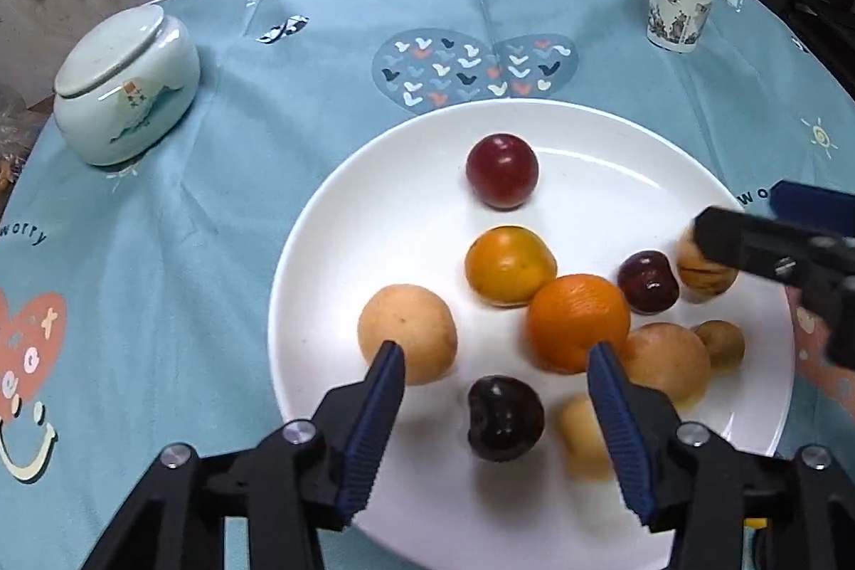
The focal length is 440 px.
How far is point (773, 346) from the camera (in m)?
0.185
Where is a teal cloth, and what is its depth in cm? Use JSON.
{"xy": [160, 252], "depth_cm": 20.5}
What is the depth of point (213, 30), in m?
0.332
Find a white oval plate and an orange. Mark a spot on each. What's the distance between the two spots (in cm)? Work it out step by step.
White oval plate: at (397, 214), depth ≈ 22.7 cm
Orange: at (579, 311), depth ≈ 17.1 cm
Offset in the image plane ≈ 9.5 cm
Depth offset = 22.7 − 17.1 = 5.6 cm
Total distance = √(offset in the image plane² + depth offset²) = √(9.5² + 5.6²) = 11.0 cm
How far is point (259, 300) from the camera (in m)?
0.201
